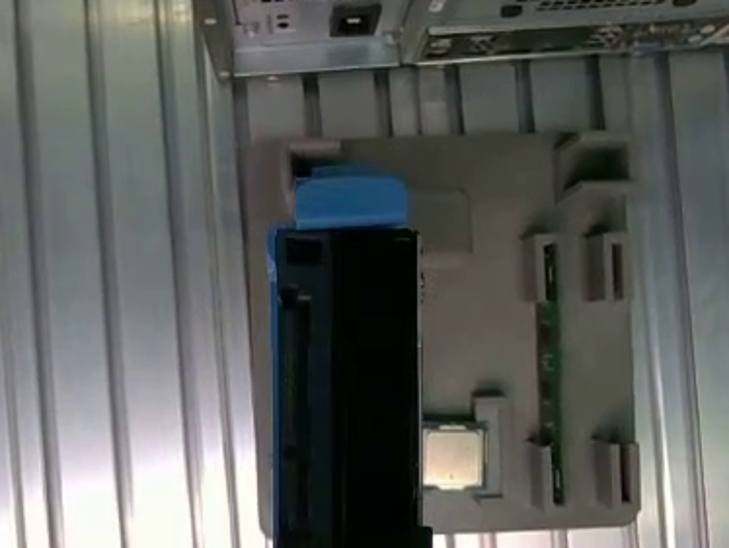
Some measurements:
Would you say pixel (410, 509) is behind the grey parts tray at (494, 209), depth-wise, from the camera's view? Nope
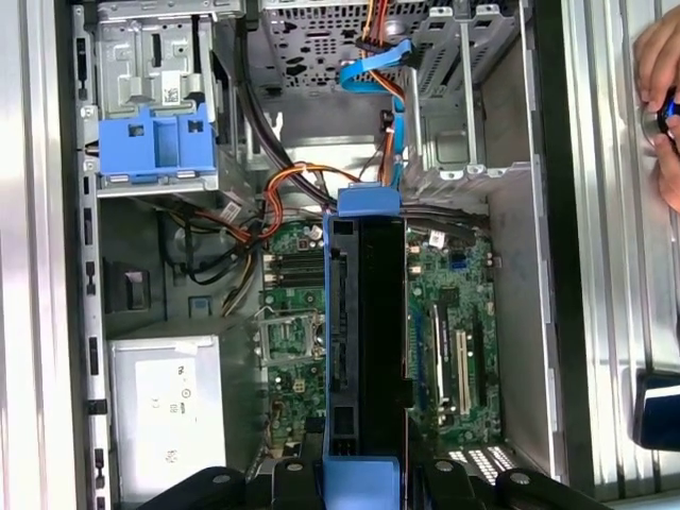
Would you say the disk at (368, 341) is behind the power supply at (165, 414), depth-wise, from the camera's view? Nope
